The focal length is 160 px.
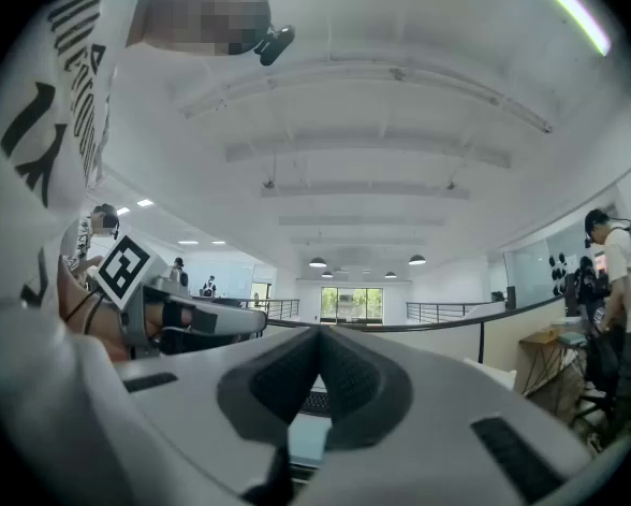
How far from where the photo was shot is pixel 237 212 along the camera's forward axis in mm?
3414

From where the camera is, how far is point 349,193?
361.5 cm

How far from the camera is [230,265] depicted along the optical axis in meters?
5.97

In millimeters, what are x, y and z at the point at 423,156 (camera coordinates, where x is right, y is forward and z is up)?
(2073, 2433, 1848)

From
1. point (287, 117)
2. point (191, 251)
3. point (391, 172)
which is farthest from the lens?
point (191, 251)

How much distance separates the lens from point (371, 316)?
7.38 metres

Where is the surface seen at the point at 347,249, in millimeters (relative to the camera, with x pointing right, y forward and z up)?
(1379, 6900, 137)

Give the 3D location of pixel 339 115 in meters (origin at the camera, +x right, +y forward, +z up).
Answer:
(0.354, 1.947, 2.072)

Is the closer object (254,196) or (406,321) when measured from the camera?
(254,196)

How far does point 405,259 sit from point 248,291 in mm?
7076

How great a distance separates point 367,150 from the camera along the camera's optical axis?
7.689ft

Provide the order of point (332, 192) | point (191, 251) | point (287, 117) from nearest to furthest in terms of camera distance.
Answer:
1. point (287, 117)
2. point (332, 192)
3. point (191, 251)

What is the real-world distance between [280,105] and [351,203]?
3.01m

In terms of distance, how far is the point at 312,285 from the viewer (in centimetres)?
807.3

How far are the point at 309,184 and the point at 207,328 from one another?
3913mm

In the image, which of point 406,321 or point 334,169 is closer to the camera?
point 334,169

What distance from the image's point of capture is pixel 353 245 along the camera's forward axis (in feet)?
20.20

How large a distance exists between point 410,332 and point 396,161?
10.144 ft

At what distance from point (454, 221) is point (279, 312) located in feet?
22.97

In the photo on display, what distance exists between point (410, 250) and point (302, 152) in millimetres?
6093

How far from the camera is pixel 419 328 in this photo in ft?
3.37

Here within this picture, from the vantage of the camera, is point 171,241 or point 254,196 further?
point 171,241

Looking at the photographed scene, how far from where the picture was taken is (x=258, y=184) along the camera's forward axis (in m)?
3.58
